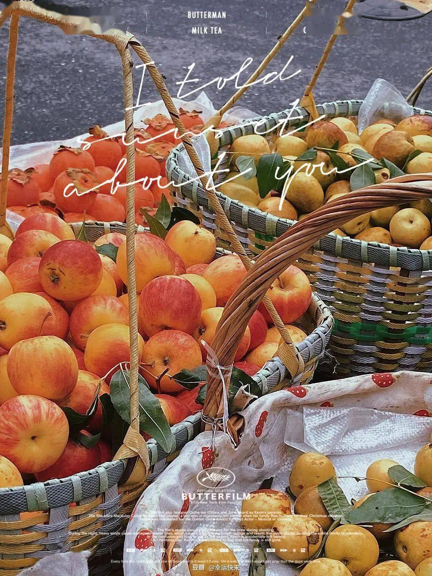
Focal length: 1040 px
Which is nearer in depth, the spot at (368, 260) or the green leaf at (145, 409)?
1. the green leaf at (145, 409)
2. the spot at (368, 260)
1
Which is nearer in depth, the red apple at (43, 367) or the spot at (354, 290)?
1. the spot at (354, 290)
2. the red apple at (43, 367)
2
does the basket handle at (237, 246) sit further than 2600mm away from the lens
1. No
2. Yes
1
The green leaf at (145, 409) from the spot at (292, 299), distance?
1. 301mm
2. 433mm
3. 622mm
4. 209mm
1
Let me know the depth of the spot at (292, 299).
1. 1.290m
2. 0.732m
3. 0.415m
1
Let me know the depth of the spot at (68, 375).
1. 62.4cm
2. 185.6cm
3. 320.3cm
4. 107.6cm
4
